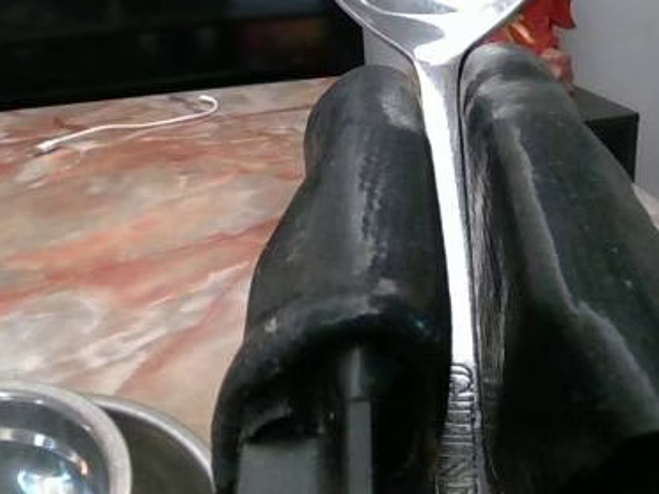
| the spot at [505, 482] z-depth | 0.073 m |
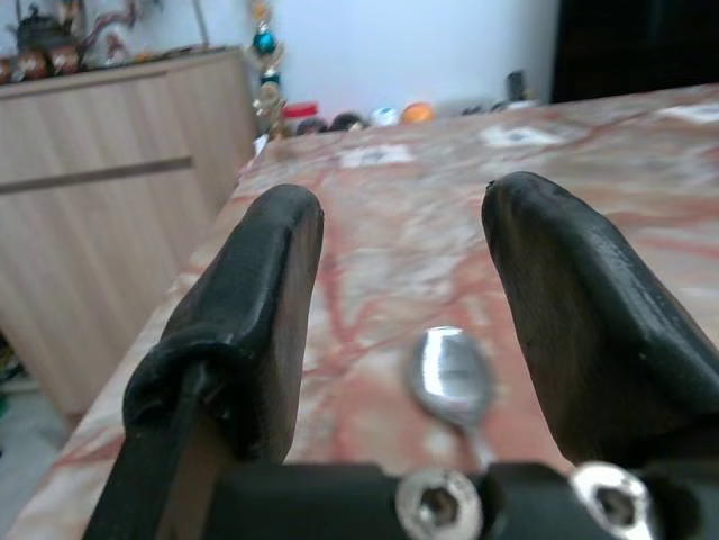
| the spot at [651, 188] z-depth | 0.450 m |
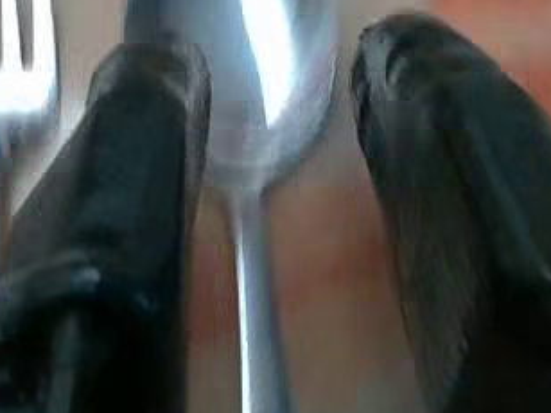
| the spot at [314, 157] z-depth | 0.118 m |
